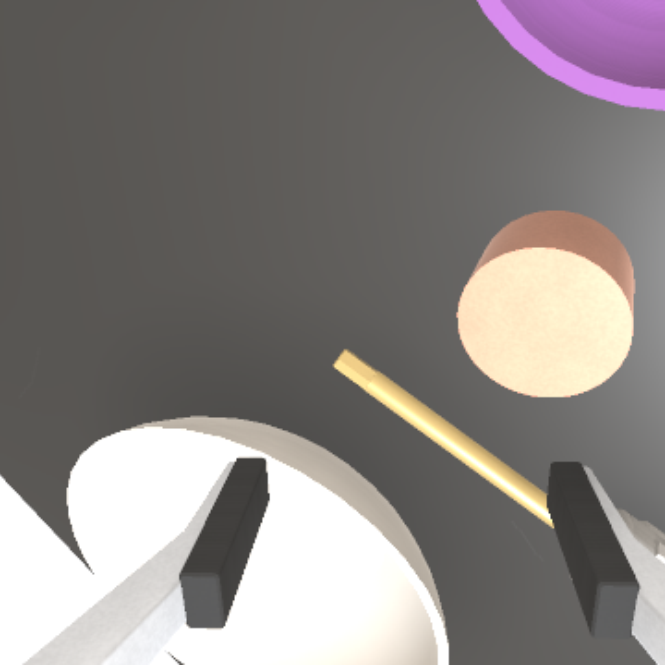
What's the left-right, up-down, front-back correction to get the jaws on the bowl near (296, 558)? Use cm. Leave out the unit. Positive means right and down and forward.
-4, +7, +5
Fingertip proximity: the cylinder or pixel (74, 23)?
cylinder
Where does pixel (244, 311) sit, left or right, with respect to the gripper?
left
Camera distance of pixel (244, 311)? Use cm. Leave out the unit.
17
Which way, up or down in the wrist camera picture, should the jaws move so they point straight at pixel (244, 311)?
up
